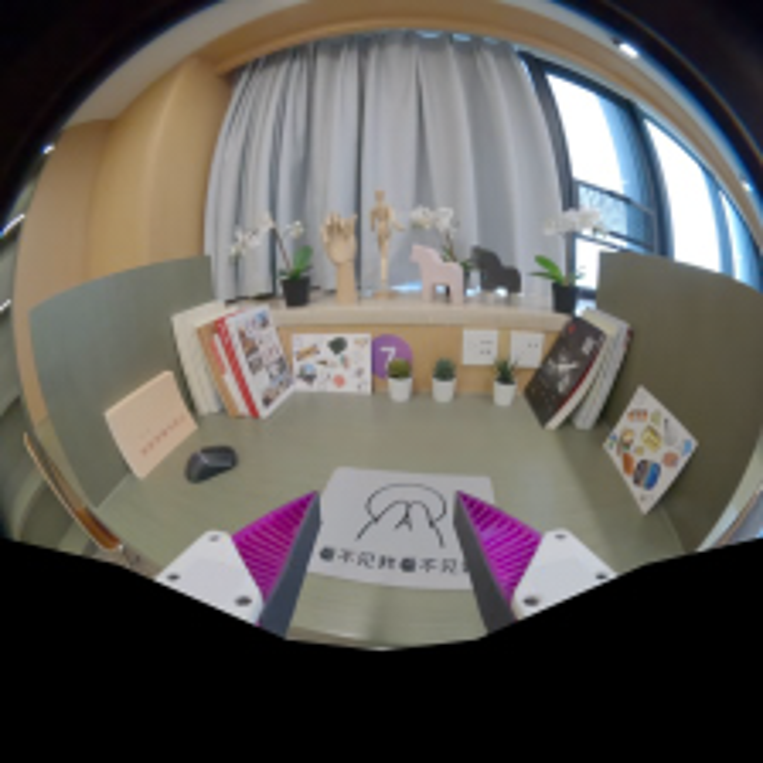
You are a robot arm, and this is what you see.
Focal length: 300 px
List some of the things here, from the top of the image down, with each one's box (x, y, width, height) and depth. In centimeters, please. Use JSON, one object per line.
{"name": "wooden mannequin figure", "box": [371, 191, 34, 105], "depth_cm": 74.6}
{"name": "white orchid plant", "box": [409, 208, 64, 64], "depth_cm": 71.1}
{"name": "white orchid plant", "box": [531, 208, 75, 78], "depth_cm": 48.0}
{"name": "wooden mannequin figure", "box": [320, 211, 38, 92], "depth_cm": 68.0}
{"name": "white orchid plant", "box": [232, 211, 81, 68], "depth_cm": 67.7}
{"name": "pink horse figurine", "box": [412, 245, 51, 58], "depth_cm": 70.2}
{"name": "black horse figurine", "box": [470, 245, 51, 48], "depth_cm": 68.0}
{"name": "small potted plant", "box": [531, 255, 55, 58], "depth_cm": 61.4}
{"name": "book", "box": [215, 307, 78, 112], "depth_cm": 61.6}
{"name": "book", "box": [572, 310, 62, 119], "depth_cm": 43.9}
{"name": "book", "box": [525, 317, 81, 112], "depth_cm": 55.4}
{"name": "book", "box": [293, 334, 78, 61], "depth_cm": 74.0}
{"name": "small potted plant", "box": [433, 358, 23, 44], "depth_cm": 67.8}
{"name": "small potted plant", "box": [388, 358, 24, 44], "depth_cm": 68.9}
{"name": "small potted plant", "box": [494, 361, 24, 44], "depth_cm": 63.2}
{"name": "beige card", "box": [106, 371, 92, 109], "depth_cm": 47.2}
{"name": "black computer mouse", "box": [184, 446, 54, 38], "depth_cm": 44.7}
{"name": "white paper sheet", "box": [307, 467, 187, 122], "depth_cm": 36.8}

